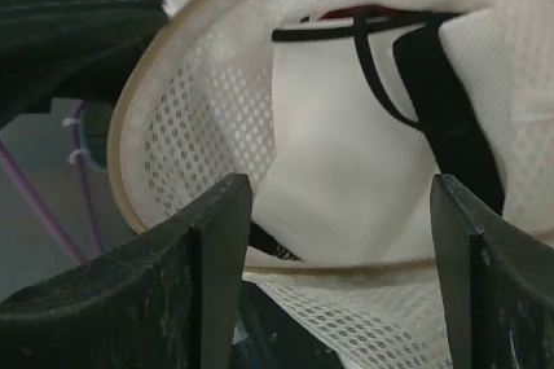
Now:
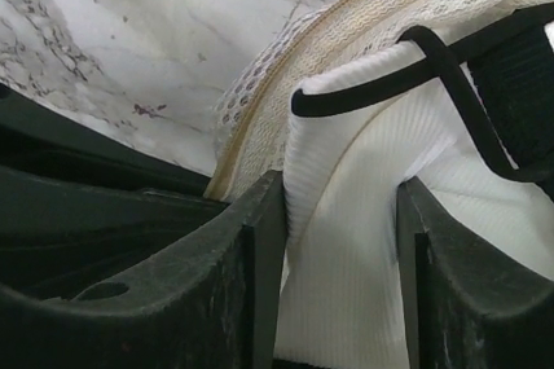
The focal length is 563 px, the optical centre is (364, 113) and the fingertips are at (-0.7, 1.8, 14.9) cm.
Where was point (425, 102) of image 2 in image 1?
[343, 49]
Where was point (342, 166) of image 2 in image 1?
[286, 73]
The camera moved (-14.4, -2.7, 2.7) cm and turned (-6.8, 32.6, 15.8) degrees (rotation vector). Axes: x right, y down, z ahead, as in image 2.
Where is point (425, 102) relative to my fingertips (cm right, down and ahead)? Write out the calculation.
Same point in image 1: (343, 49)
Lens distortion: small
Without the rotation = (343, 49) rotated by (6.8, -32.6, -15.8) degrees = (-62, 19)
Disparity in x = -62 - 425 = -487 px
Pixels from centre = -62 - 364 = -426 px
Depth = (focal length * move right - pixels from centre * move ahead) / disparity = (563 * (-14.4) - (-426) * 2.7) / (-487) = (-8107.2 - (-1150.2)) / (-487) = -6957 / (-487) = 14.3 cm
Right of the camera = (x - centre x) * depth / focal length = (425 - 364) * 14.3 / 563 = 1.5 cm
Down from the camera = (y - centre y) * depth / focal length = (102 - 113) * 14.3 / 563 = -0.3 cm
From the fingertips = (right, down, depth) - fingertips = (1.5, -0.3, 14.3) - (-0.7, 1.8, 14.9) = (2.2, -2.1, -0.6) cm
Between the fingers? no
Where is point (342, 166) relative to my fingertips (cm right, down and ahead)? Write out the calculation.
Same point in image 1: (286, 73)
Lens distortion: small
Without the rotation = (286, 73) rotated by (6.8, -32.6, -15.8) degrees = (-140, 66)
Disparity in x = -140 - 342 = -482 px
Pixels from centre = -140 - 364 = -504 px
Depth = (focal length * move right - pixels from centre * move ahead) / disparity = (563 * (-14.4) - (-504) * 2.7) / (-482) = (-8107.2 - (-1360.8)) / (-482) = -6746.4 / (-482) = 14.0 cm
Right of the camera = (x - centre x) * depth / focal length = (342 - 364) * 14.0 / 563 = -0.5 cm
Down from the camera = (y - centre y) * depth / focal length = (166 - 113) * 14.0 / 563 = 1.3 cm
From the fingertips = (right, down, depth) - fingertips = (-0.5, 1.3, 14.0) - (-0.7, 1.8, 14.9) = (0.2, -0.5, -0.9) cm
Between the fingers? maybe
